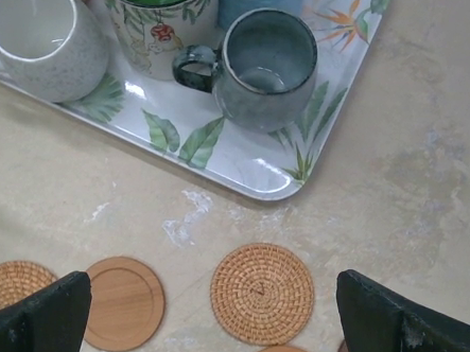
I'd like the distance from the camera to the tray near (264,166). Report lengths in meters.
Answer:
~0.422 m
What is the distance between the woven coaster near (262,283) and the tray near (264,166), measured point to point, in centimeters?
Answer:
~11.7 cm
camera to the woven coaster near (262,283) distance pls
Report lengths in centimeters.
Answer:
~40.5 cm
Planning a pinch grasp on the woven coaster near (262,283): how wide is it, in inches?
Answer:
~3.9 in
